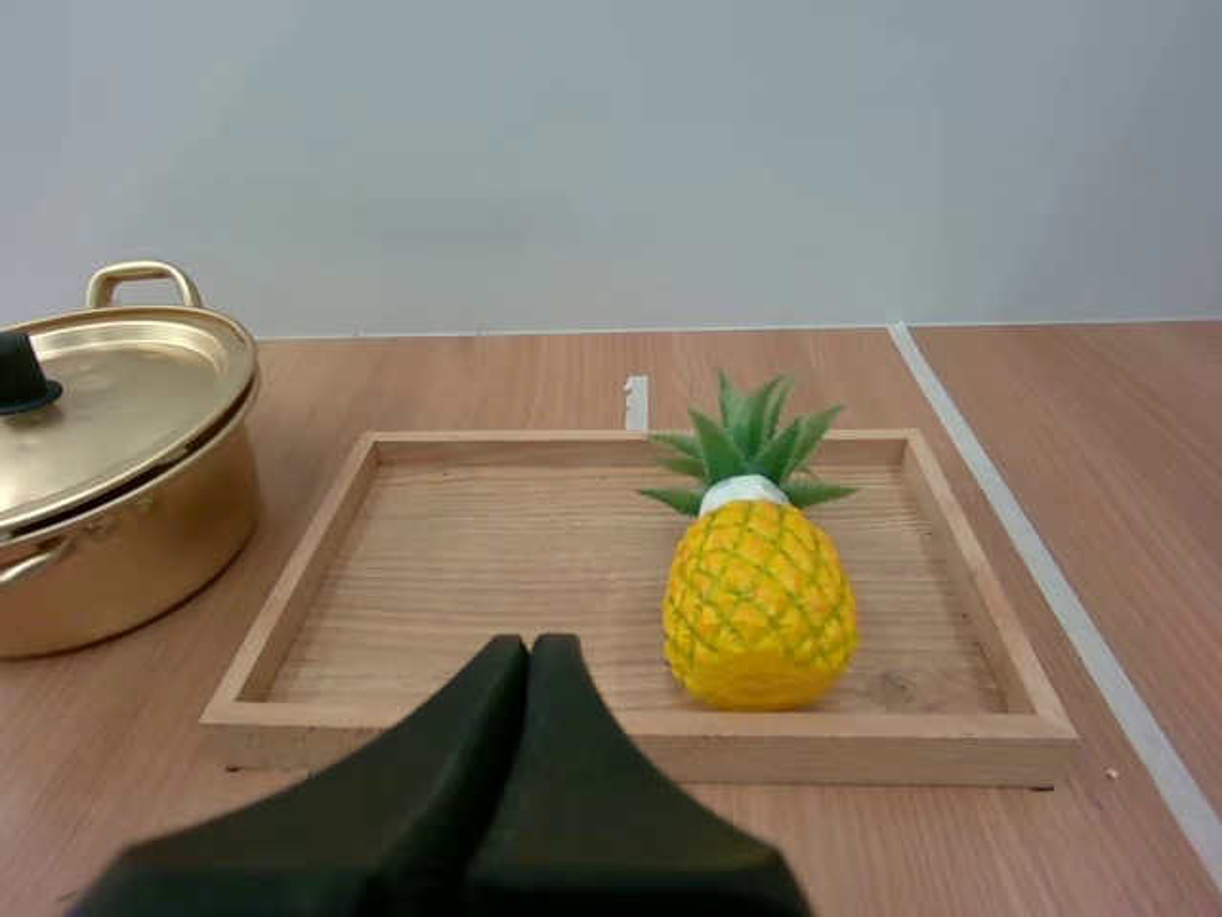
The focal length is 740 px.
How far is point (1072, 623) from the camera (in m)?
0.271
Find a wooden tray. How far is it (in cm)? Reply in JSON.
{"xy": [447, 539], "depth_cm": 31.0}
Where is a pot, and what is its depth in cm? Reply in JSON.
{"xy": [128, 486], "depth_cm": 25.0}
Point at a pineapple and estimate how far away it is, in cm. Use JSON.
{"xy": [757, 606], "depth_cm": 20.4}
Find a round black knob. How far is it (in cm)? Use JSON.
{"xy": [27, 390], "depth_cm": 27.6}
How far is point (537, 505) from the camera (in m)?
0.326
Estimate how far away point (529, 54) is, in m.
0.378
